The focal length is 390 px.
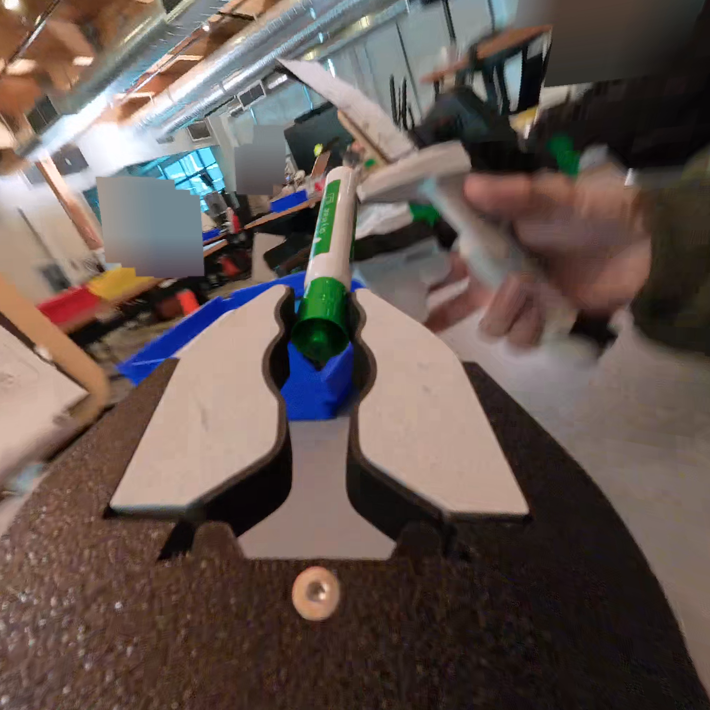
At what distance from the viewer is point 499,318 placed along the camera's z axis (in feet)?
0.735

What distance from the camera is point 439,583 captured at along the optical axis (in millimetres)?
54

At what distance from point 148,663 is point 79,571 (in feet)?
0.061

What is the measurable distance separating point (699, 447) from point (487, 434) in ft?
0.783

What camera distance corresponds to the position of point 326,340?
4.93 inches

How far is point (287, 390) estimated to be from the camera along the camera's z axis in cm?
38.3

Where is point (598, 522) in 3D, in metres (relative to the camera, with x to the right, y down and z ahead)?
(0.037, 0.025, 0.067)

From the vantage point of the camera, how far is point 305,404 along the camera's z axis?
0.388m

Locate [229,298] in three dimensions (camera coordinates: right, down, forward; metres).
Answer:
(-0.209, -0.094, 0.615)

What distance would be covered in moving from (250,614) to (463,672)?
0.081ft

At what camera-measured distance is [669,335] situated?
0.774 ft

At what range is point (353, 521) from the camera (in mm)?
281

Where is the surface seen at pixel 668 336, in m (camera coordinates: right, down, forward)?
(0.173, -0.012, 0.237)

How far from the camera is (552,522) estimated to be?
0.066 meters

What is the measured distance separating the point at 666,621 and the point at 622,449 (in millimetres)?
237

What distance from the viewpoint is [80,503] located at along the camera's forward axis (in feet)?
0.200

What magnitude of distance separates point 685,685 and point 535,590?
1.6 centimetres
